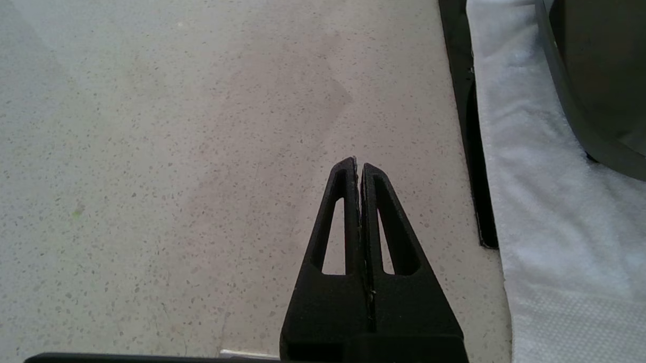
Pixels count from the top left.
### Would you say the spot at (x=134, y=148) or the spot at (x=275, y=317) is farther from the camera?
spot at (x=134, y=148)

### Where along the depth axis is the speckled counter located at (x=139, y=150), counting from the camera in centimeters? Just the number.
34.1

### Using depth, how far is the spot at (x=275, y=317) from the speckled counter located at (x=139, y=150) in centimeters? Just the number.
21.4

### Please report the distance between the lens and the spot at (x=631, y=275). Give it in centimeters. Just the number.
28.0

